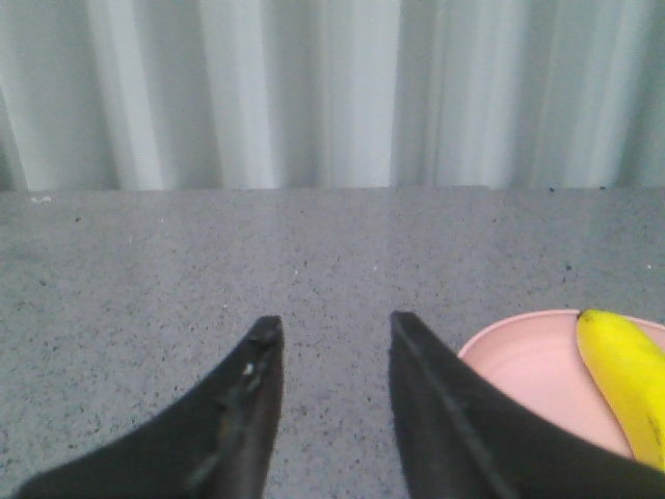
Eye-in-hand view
- the banana less than 10 cm from the end effector fingertips
Yes or no?
- No
- The bowl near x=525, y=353 left of the gripper? Yes or no?
- No
- Determine the axial distance between the fingertips and the bowl. (Unit: cm)
- 20.6 cm
